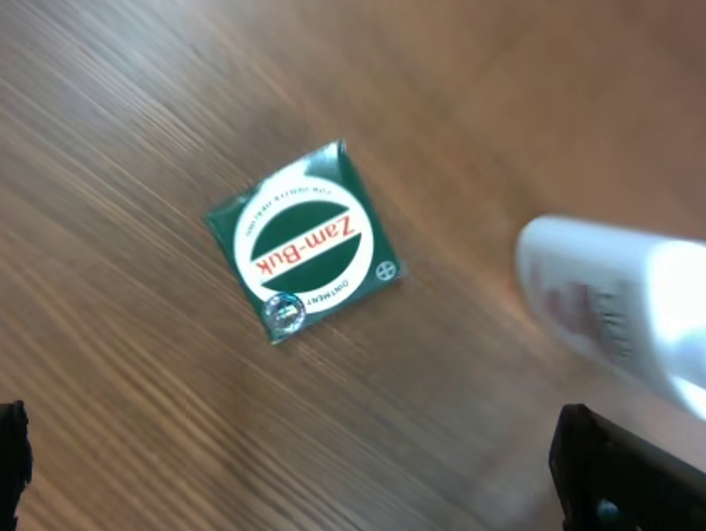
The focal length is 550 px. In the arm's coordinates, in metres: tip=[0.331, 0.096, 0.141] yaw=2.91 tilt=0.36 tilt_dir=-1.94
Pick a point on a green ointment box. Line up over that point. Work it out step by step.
Green ointment box: at (298, 231)
Going straight down, the gripper lands at: (277, 288)
Error right in the image ≈ 0.008 m
Error up in the image ≈ 0.023 m
Image right, in the arm's axes = (cos(yaw), sin(yaw)) = (cos(2.91), sin(2.91)) = (-0.973, 0.230)
Image up, in the arm's axes = (-sin(yaw), cos(yaw)) = (-0.230, -0.973)
Move = error right × image right + error up × image up = 0.008 × (-0.973, 0.230) + 0.023 × (-0.230, -0.973) = (-0.013, -0.021) m
New position = tip + move = (0.331, 0.096) + (-0.013, -0.021) = (0.318, 0.075) m
Length of the move = √((-0.013)² + (-0.021)²) = 0.025 m
Lined up to begin with (within 0.02 m)? 0.025 ≥ 0.02, so no
